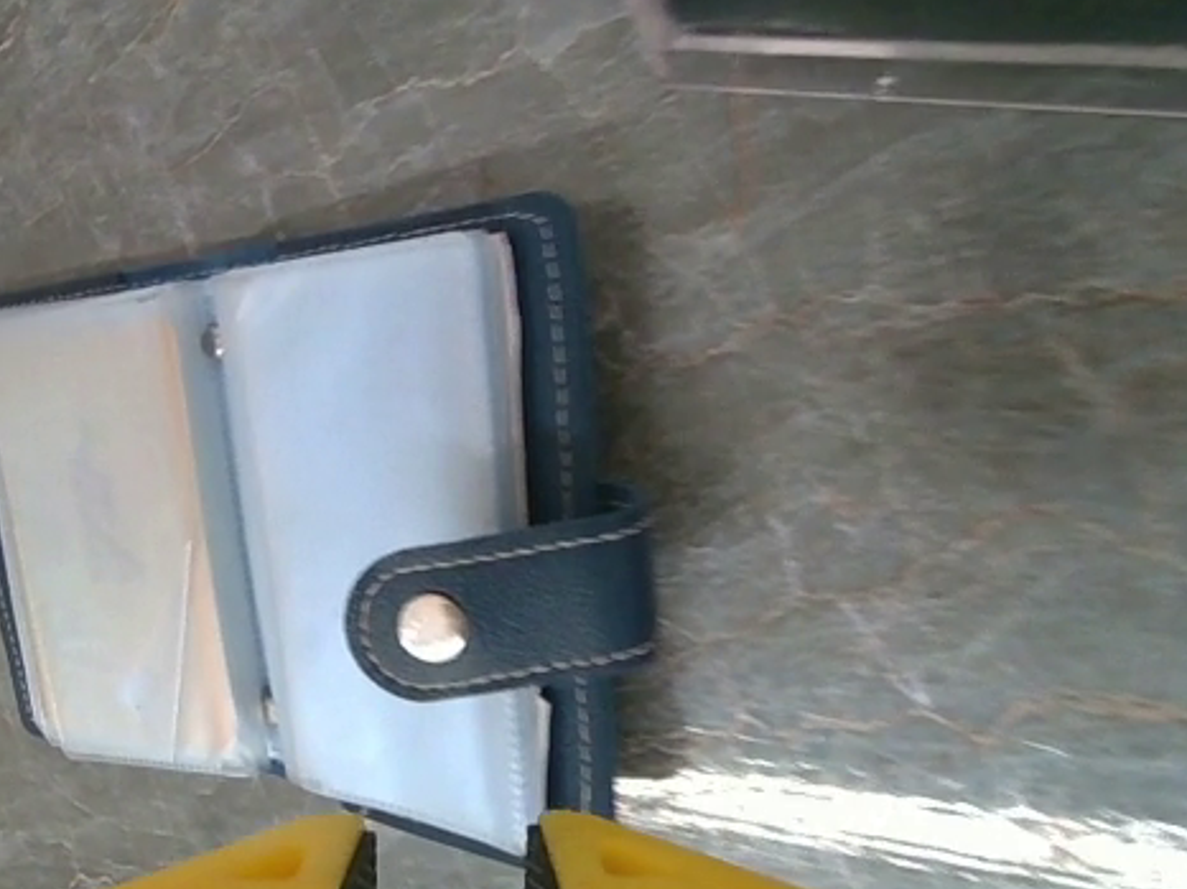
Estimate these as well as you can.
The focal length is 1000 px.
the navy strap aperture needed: 0.8 inches
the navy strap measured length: 1.6 inches
